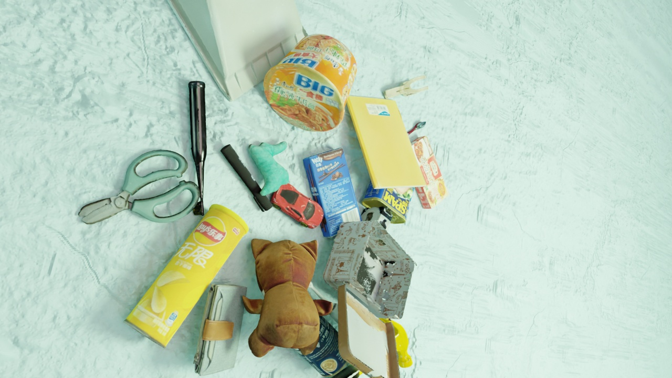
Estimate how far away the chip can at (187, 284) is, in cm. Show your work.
Edges: (232, 210), (144, 335)
Physical size across the view ≈ 22.7 cm
Apparent size = √((232 - 144)² + (335 - 210)²) = 153 px
Focal length ≈ 480 px
Depth = focal length · physical size / apparent size = 480 · 22.7 / 153 = 71.2 cm
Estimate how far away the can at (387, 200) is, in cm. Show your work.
Edges: (362, 199), (408, 208)
Physical size across the view ≈ 9.7 cm
Apparent size = √((408 - 362)² + (208 - 199)²) = 47 px
Depth = focal length · physical size / apparent size = 480 · 9.7 / 47 = 99.1 cm
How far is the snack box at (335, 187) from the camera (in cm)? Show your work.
Edges: (313, 155), (334, 236)
Physical size across the view ≈ 16.1 cm
Apparent size = √((334 - 313)² + (236 - 155)²) = 84 px
Depth = focal length · physical size / apparent size = 480 · 16.1 / 84 = 92.0 cm
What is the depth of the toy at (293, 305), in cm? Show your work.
Edges: (259, 238), (259, 357)
Physical size across the view ≈ 19.3 cm
Apparent size = 357 - 238 = 119 px
Depth = focal length · physical size / apparent size = 480 · 19.3 / 119 = 77.8 cm
